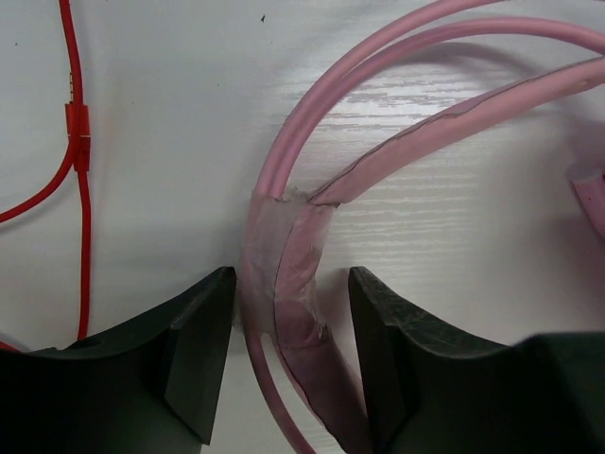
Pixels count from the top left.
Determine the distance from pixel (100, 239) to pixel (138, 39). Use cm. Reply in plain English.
Looks like 7.8 centimetres.
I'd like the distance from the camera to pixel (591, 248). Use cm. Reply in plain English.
Roughly 16.0 centimetres from the viewpoint.
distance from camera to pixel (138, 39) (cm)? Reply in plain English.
13.8 centimetres.
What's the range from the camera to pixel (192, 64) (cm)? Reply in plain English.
I'd estimate 14.0 centimetres.
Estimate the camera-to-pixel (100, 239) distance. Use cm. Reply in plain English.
14.6 centimetres, roughly.
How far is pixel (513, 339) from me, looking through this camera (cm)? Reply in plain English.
16.3 centimetres from the camera.
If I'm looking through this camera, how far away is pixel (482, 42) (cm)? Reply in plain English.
That's 14.7 centimetres.
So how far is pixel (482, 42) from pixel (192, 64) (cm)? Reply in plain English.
I get 11.5 centimetres.
